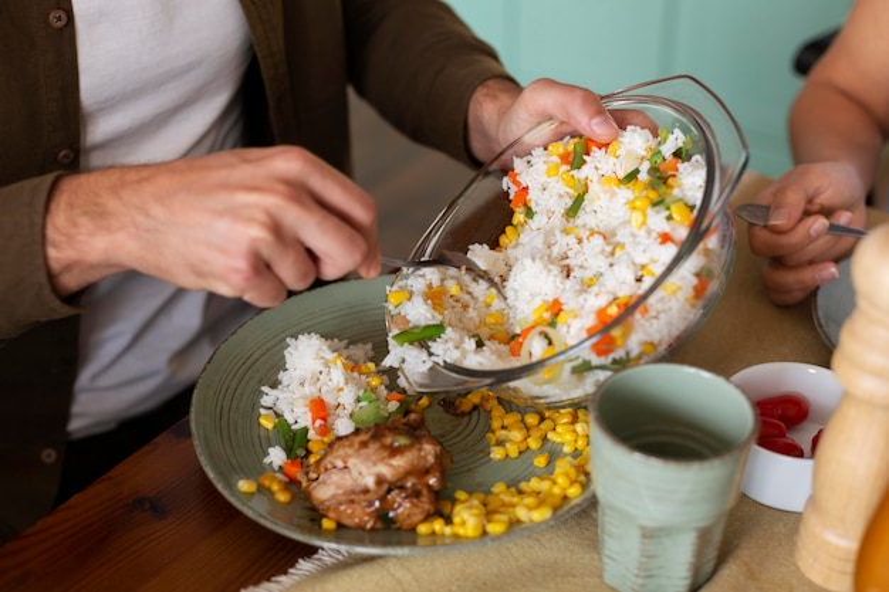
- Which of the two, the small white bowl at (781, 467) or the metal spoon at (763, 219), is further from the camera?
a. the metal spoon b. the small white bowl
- a
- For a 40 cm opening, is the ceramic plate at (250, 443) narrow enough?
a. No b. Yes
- b
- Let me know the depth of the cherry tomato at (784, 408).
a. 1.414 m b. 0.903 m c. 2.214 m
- b
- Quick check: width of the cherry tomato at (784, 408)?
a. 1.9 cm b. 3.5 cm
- a
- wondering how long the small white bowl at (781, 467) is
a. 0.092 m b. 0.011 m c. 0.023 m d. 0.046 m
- a
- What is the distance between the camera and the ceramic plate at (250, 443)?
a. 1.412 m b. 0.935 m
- b
